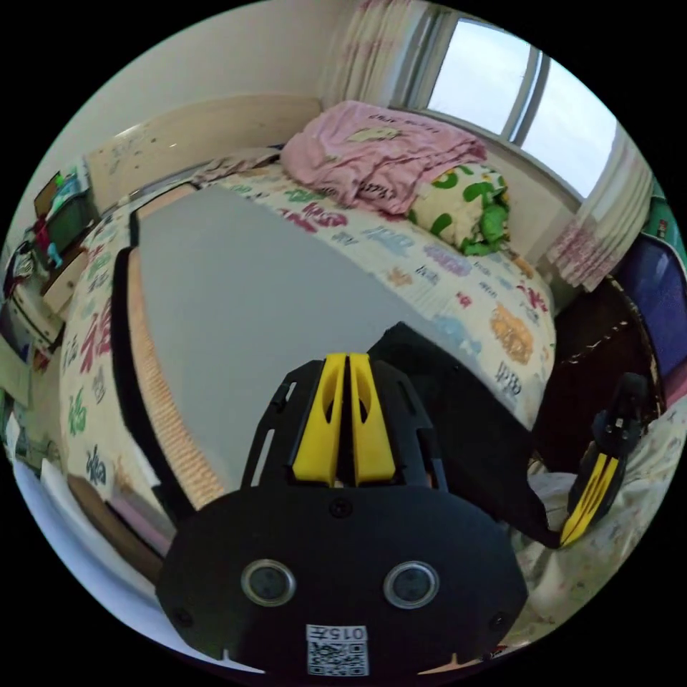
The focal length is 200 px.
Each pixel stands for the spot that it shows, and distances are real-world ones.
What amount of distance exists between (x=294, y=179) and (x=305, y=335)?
110.4 cm

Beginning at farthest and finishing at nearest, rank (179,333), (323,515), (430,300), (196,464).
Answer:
(430,300) > (179,333) > (196,464) > (323,515)

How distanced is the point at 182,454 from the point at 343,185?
3.393 feet

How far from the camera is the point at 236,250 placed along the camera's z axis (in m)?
0.509

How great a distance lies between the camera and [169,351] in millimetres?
331

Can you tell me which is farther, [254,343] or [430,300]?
[430,300]

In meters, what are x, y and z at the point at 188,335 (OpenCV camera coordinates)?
(-0.339, -0.035, 0.357)

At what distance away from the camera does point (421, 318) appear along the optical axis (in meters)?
0.480

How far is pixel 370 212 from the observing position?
769 millimetres

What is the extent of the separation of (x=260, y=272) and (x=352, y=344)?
30.8 centimetres

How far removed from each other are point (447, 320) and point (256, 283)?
1.647 feet

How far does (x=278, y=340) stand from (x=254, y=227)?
1.604 ft

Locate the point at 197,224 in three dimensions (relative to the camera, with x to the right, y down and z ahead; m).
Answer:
(-0.590, -0.507, 0.577)

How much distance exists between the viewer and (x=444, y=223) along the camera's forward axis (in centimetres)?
70.5

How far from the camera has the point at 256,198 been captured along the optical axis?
2.375ft

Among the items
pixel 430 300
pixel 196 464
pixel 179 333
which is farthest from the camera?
pixel 430 300

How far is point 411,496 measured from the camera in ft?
0.158

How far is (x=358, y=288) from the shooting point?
1.617ft

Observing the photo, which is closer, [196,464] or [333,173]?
[196,464]

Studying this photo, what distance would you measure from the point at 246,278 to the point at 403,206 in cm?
75.9

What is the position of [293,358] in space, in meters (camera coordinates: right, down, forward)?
(-0.098, 0.012, 0.370)

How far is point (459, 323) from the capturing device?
508mm
